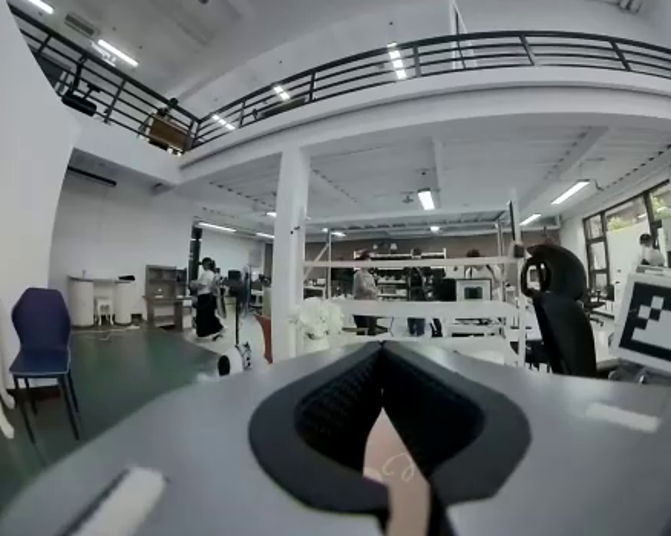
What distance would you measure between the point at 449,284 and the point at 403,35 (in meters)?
5.26

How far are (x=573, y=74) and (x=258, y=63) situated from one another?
6376 millimetres

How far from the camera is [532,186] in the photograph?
3.13 meters

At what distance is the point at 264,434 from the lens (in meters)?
0.13

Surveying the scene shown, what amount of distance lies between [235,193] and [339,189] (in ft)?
6.85

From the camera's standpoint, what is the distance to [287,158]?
226.9cm

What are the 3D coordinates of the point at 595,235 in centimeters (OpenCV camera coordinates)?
(689.5, -60.2, 383.1)

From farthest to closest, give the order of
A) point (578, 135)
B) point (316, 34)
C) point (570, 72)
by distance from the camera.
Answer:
point (316, 34)
point (578, 135)
point (570, 72)

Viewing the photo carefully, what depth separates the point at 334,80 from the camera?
96.77 inches

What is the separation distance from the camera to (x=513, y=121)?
4.428 feet

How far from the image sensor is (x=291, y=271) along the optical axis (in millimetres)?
2226

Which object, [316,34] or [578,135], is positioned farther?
[316,34]

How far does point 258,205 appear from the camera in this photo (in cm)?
500.8

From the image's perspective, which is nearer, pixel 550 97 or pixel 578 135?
pixel 550 97

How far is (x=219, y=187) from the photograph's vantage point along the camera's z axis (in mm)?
4075

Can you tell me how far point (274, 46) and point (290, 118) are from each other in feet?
8.08

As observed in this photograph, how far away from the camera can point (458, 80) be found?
4.561 feet

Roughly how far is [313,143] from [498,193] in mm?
3752

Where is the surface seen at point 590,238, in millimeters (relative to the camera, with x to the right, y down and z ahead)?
(6939, -541, 4019)

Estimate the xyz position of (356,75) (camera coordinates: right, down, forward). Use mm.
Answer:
(167, -2463, 2374)

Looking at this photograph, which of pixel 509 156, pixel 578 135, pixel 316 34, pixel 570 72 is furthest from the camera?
pixel 316 34

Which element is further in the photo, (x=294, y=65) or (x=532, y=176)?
(x=294, y=65)

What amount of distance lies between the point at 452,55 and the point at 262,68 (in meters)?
5.03
